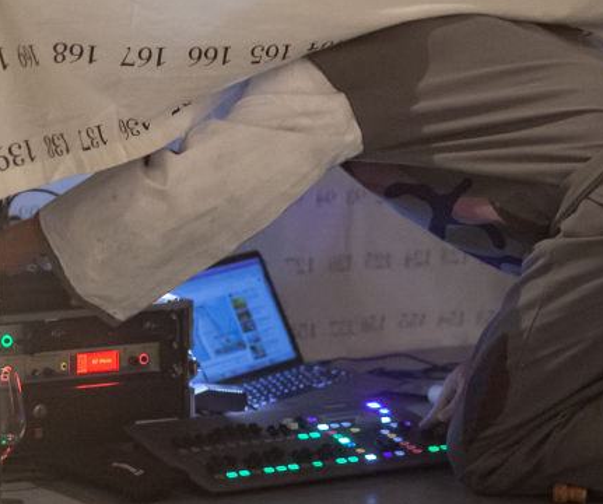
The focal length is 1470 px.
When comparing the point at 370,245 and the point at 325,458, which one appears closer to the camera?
the point at 325,458

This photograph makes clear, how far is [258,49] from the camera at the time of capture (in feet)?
5.63

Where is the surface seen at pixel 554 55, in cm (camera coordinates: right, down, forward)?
(31, -24, 180)

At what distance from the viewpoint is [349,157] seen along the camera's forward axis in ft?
5.93

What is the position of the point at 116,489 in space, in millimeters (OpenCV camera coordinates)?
(-237, 303, 1908)

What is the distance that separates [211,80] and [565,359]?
56 cm

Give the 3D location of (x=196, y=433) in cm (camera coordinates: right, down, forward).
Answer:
(-14, 25, 204)

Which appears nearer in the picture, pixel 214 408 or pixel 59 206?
pixel 59 206

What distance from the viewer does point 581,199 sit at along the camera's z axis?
1802 millimetres

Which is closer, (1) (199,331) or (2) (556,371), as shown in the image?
(2) (556,371)

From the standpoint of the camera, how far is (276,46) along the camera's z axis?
172 centimetres

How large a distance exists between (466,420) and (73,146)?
2.11ft

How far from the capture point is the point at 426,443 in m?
2.07

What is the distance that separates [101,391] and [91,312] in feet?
0.39

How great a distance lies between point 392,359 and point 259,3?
128cm

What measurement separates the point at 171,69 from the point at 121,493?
571 mm

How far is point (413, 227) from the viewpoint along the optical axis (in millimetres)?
2956

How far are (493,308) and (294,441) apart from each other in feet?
3.59

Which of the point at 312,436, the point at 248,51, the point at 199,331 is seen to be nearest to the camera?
the point at 248,51

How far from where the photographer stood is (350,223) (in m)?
2.90

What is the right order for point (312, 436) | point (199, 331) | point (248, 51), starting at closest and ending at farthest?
point (248, 51) < point (312, 436) < point (199, 331)

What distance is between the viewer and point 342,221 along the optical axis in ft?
9.49

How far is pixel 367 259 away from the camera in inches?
115
